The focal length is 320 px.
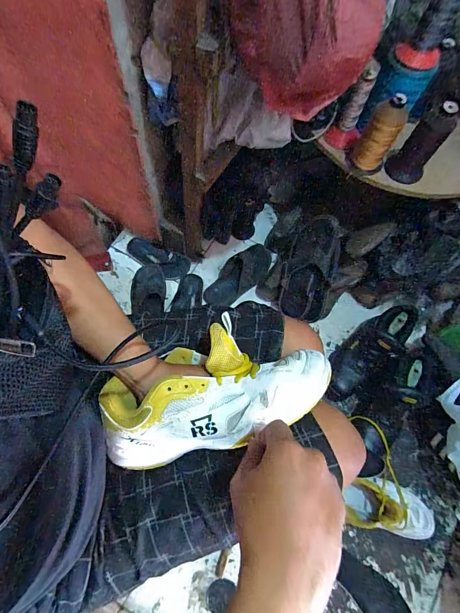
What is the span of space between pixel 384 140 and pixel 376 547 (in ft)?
3.037

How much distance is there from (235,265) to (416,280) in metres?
0.494

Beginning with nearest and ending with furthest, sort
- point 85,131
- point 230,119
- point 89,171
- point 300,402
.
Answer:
point 300,402 → point 230,119 → point 85,131 → point 89,171

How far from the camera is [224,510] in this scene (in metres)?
0.334

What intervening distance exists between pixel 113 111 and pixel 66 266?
440 millimetres

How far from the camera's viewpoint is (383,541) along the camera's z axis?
0.767 metres

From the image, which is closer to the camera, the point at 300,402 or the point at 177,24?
the point at 300,402

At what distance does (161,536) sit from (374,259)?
2.633 feet

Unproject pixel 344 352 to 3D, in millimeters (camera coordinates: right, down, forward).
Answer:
(306, 132, 902)

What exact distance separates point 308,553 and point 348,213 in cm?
82.4

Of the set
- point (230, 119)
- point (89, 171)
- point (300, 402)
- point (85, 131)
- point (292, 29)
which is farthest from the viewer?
point (89, 171)

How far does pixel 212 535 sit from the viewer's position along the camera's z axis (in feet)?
1.098

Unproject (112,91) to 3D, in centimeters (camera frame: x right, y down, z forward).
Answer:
(-22.1, -39.0, 59.6)

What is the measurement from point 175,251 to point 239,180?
0.269 metres

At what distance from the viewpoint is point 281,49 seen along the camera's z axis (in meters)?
0.506

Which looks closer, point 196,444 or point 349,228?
point 196,444

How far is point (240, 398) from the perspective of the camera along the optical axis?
0.340m

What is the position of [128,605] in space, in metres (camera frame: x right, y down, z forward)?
(-0.234, 0.684, 0.668)

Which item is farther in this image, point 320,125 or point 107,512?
point 320,125

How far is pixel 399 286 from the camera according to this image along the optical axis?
92.5cm

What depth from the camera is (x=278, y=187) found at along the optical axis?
906 millimetres

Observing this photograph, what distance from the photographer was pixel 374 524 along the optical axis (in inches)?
27.58

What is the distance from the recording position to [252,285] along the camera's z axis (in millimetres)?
978
